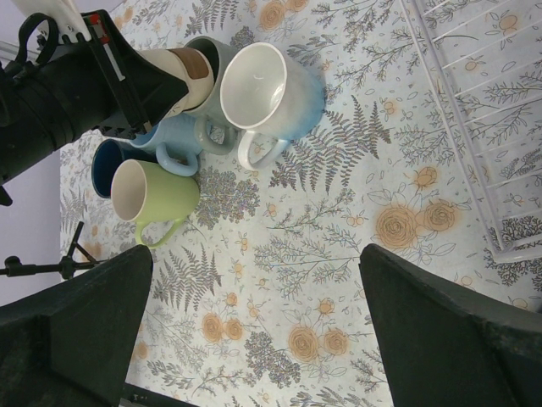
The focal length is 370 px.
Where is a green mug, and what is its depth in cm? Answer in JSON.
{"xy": [155, 195], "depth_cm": 46.3}
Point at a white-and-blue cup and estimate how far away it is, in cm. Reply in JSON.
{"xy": [257, 105], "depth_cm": 44.4}
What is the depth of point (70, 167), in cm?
79.3
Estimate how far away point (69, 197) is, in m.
0.794
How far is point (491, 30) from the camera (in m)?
0.321
